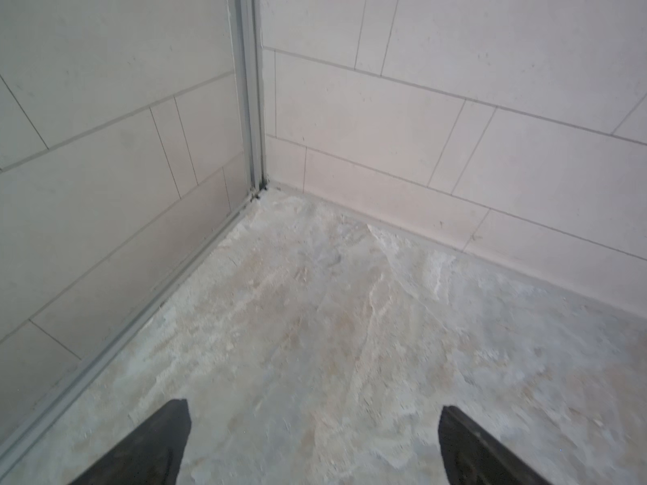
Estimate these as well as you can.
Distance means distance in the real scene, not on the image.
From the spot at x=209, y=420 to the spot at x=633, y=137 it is 0.536 m.
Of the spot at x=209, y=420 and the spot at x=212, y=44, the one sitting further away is the spot at x=212, y=44.
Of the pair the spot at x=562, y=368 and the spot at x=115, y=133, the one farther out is the spot at x=562, y=368.
